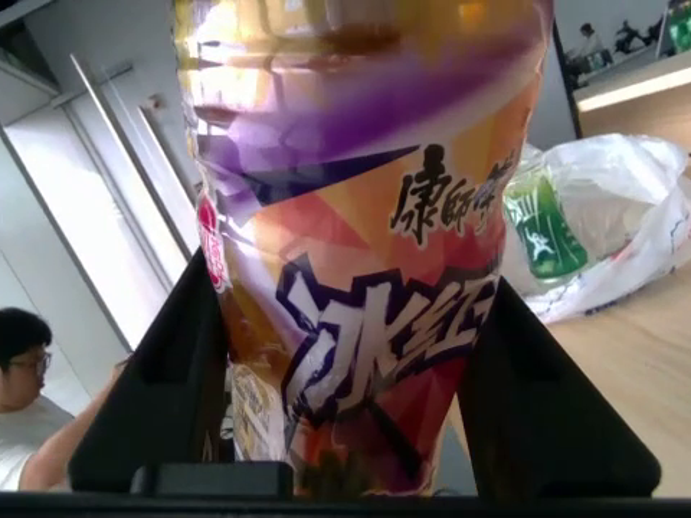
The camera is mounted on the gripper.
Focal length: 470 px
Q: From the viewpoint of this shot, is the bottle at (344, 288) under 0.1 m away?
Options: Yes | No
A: Yes
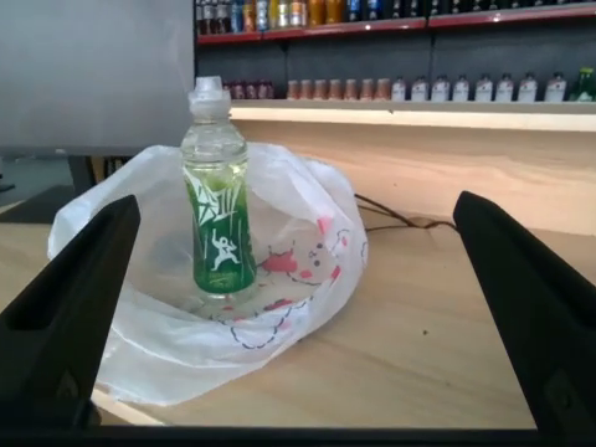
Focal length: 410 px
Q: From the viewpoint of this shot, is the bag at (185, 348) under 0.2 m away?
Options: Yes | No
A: No
